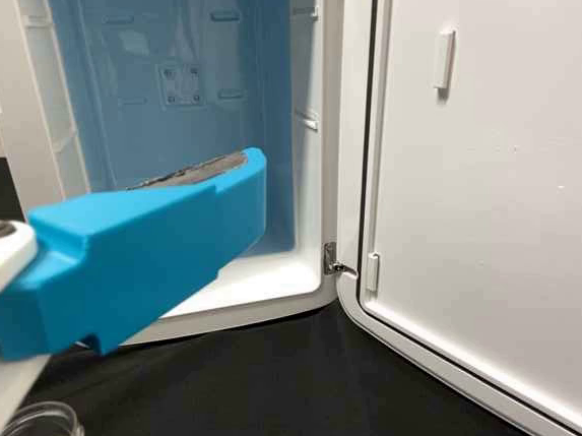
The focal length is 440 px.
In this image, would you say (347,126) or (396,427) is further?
(347,126)

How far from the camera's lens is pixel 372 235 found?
1.222 feet

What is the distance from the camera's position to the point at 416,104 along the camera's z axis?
0.308 meters

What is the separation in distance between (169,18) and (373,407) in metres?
0.445

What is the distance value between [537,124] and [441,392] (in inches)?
8.36

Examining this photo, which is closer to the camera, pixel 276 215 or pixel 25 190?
pixel 25 190

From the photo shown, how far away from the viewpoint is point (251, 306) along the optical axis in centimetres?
42.4

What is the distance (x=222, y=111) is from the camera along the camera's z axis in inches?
21.49

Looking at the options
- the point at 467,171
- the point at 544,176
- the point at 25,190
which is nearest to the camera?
the point at 544,176

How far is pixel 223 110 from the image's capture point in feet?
1.791

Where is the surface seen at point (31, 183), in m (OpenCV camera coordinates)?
(-0.191, -0.025, 0.323)

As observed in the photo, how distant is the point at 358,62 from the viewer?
1.089 ft

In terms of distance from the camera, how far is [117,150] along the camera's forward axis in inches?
21.04

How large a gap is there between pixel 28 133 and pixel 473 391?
1.222 ft

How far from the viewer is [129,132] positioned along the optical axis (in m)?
0.530

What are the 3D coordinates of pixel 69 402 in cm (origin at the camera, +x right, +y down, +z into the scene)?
(-17.7, 14.8, 35.1)

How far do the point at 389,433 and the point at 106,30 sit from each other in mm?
478

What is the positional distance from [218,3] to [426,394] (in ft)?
1.477

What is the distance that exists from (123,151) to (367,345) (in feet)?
1.188

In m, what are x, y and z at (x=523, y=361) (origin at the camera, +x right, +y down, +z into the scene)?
(0.154, 0.095, 0.301)

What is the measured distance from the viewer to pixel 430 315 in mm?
351

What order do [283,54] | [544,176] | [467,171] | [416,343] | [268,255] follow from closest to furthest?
[544,176] < [467,171] < [416,343] < [283,54] < [268,255]

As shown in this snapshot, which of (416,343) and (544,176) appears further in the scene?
(416,343)
